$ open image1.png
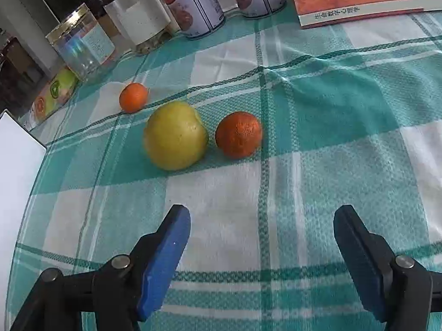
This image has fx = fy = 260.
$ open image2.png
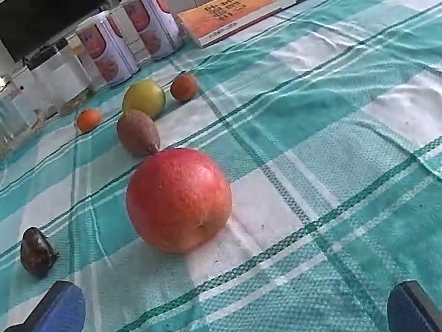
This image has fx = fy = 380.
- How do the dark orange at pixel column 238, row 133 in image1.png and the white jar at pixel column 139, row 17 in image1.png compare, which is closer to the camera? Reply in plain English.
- Going with the dark orange.
